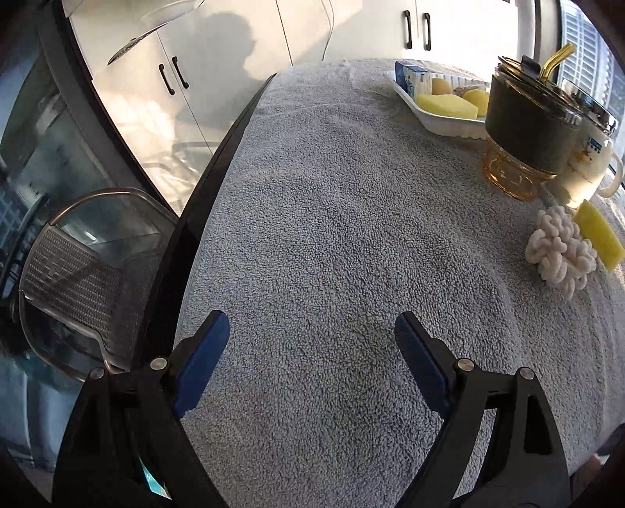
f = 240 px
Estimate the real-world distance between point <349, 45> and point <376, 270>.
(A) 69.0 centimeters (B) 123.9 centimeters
A
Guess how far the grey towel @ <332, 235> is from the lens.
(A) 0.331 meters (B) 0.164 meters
B
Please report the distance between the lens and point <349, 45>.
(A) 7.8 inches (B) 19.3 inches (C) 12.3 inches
B
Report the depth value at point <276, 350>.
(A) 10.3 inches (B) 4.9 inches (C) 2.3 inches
B
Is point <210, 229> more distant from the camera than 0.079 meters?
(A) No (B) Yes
B
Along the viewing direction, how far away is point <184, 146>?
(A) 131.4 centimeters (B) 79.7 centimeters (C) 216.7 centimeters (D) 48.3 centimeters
B
